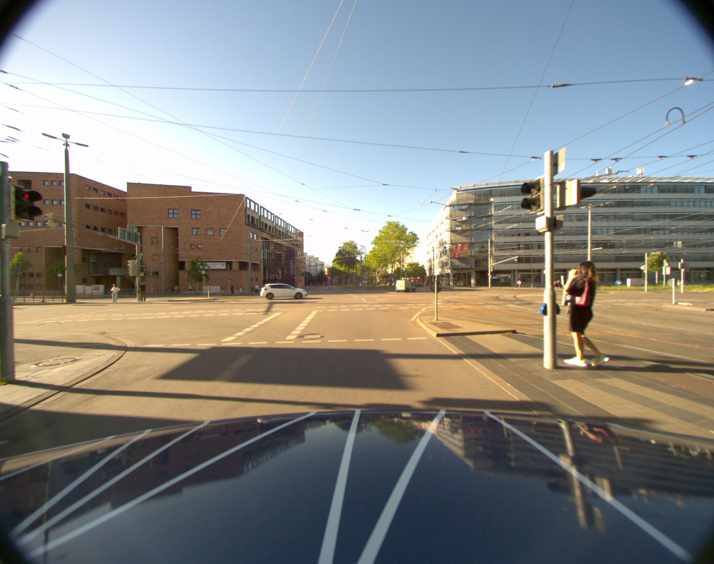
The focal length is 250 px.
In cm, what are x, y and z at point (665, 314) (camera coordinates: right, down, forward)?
(1390, 132, 1133)

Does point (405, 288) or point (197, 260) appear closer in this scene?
point (405, 288)

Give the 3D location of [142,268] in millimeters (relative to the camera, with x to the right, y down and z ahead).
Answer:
(-19857, -1517, 23072)

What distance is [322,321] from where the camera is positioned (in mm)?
10659

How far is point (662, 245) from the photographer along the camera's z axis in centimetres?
6012

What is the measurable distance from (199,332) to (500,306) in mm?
15710

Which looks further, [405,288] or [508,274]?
[508,274]

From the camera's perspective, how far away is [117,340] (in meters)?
8.09

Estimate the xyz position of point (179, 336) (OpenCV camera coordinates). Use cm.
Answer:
(-604, 175, 847)

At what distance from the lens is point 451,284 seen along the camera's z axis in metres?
65.8

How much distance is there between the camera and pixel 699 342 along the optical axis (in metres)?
6.21

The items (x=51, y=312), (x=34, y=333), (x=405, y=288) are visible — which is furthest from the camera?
(x=405, y=288)

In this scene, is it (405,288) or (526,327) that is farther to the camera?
(405,288)

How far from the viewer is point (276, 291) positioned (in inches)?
903

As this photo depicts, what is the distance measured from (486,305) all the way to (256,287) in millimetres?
48827

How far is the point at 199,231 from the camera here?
5406cm

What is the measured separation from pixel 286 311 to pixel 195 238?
46.4 m

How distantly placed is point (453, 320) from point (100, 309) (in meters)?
23.2

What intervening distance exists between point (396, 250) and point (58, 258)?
69.2m

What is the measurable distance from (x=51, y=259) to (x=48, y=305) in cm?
3672

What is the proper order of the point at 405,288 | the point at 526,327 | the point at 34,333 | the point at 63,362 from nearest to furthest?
1. the point at 63,362
2. the point at 526,327
3. the point at 34,333
4. the point at 405,288

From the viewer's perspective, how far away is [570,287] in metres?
4.22

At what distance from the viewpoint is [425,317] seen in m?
11.1
